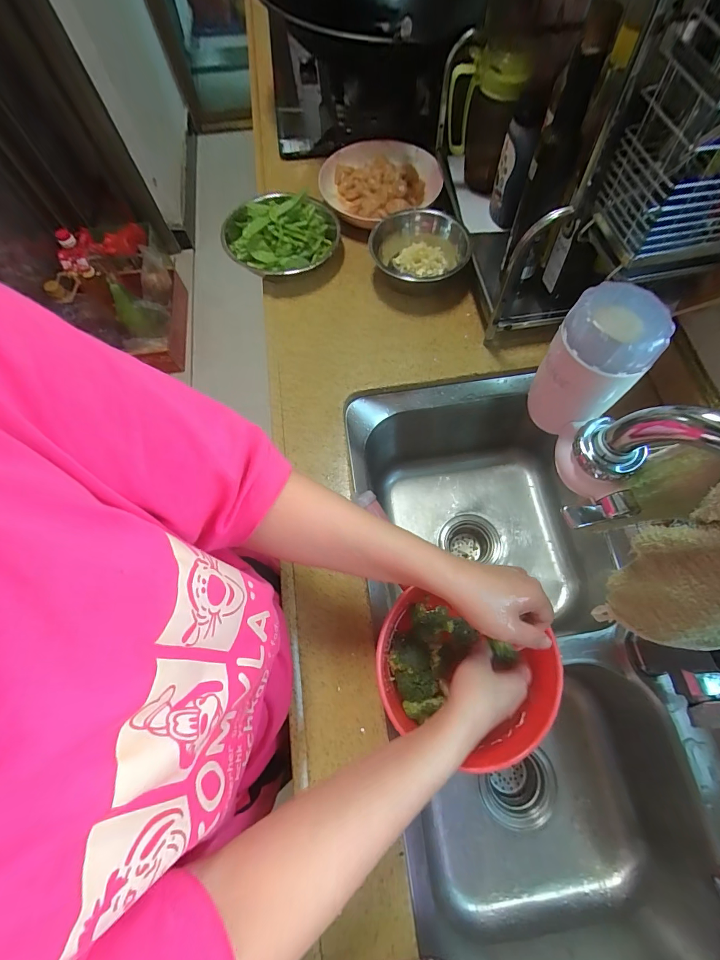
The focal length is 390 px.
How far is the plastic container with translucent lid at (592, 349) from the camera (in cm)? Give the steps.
Opposite edges: (649, 291), (539, 428)
Real span ≈ 12.4 cm
Span in the image = sqrt((649 - 539)^2 + (428 - 291)^2) = 176 px
Distance = focal length * real span / span in the image = 390 * 12.4 / 176 = 27.5 cm
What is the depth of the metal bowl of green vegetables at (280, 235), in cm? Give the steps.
Opposite edges: (221, 235), (340, 235)
Real span ≈ 19.2 cm
Span in the image = 340 - 221 = 119 px
Distance = focal length * real span / span in the image = 390 * 19.2 / 119 = 62.9 cm
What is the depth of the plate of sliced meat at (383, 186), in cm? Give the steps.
Opposite edges: (318, 183), (443, 183)
Real span ≈ 21.8 cm
Span in the image = 443 - 318 = 125 px
Distance = focal length * real span / span in the image = 390 * 21.8 / 125 = 68.0 cm
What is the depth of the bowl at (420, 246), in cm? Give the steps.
Opposite edges: (368, 246), (470, 246)
Real span ≈ 16.1 cm
Span in the image = 470 - 368 = 102 px
Distance = focal length * real span / span in the image = 390 * 16.1 / 102 = 61.6 cm
